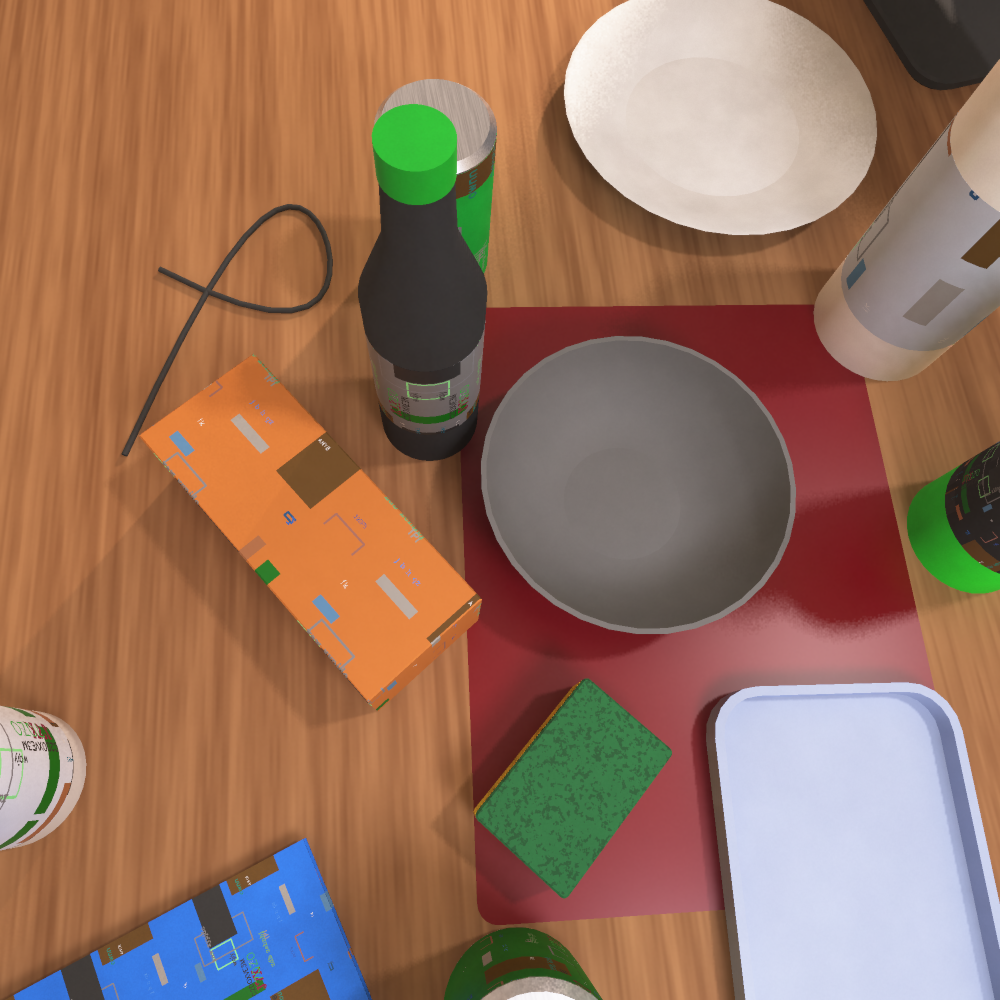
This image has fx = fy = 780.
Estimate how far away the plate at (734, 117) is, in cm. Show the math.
True size ≈ 22.5 cm
Opposite edges: (568, 117), (875, 117)
Size in the image = 875 - 568 = 307 px
Distance = focal length * true size / size in the image = 780 * 22.5 / 307 = 57.2 cm
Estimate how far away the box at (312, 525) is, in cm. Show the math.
True size ≈ 7.4 cm
Opposite edges: (258, 573), (368, 478)
Size in the image = sqrt((368 - 258)^2 + (573 - 478)^2) = 145 px
Distance = focal length * true size / size in the image = 780 * 7.4 / 145 = 39.8 cm
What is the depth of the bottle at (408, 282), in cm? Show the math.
True size ≈ 5.6 cm
Opposite edges: (359, 282), (485, 282)
Size in the image = 485 - 359 = 126 px
Distance = focal length * true size / size in the image = 780 * 5.6 / 126 = 34.7 cm
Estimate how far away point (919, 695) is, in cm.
44.1
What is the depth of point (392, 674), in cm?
38.1
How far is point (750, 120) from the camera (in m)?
0.58
